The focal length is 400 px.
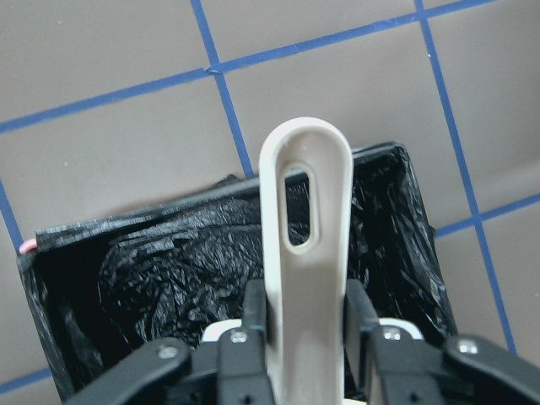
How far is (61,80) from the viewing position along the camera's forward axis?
38.3 cm

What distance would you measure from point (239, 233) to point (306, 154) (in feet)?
0.884

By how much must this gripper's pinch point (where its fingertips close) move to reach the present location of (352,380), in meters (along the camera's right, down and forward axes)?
(0.065, 0.145, 0.243)

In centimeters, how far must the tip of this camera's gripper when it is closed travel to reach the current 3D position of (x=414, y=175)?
20.8

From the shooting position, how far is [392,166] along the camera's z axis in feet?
1.115

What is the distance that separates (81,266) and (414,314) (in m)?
0.318

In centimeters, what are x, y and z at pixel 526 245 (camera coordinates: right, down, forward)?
(29.5, 5.3, 46.3)

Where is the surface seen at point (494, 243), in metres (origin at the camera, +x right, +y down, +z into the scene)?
(0.252, 0.049, 0.457)

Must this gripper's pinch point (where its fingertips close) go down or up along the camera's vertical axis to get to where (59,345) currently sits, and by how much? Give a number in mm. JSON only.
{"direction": "down", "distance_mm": 78}

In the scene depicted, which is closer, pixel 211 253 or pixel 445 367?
pixel 445 367

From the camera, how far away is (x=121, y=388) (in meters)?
0.087

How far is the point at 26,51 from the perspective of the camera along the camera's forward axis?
377mm

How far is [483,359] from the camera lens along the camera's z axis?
0.317 ft

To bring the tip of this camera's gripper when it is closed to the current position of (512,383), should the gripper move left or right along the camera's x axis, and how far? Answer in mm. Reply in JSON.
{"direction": "right", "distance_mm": 41}

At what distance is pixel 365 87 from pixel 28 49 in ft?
1.116

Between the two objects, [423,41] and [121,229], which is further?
[423,41]

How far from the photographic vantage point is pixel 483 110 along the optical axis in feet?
1.473

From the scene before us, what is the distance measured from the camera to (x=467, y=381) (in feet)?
0.324

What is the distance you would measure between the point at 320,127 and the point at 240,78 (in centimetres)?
30.3

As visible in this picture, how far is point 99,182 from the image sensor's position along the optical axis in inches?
15.42

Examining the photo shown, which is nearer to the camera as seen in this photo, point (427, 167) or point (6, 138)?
point (6, 138)

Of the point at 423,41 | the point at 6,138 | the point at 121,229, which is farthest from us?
the point at 423,41

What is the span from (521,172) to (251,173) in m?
0.315

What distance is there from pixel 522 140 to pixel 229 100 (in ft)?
1.115

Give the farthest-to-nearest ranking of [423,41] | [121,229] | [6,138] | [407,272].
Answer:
[423,41]
[6,138]
[407,272]
[121,229]

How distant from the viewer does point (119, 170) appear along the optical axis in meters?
0.394

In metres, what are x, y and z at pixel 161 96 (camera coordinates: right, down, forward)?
(-0.116, -0.106, 0.397)
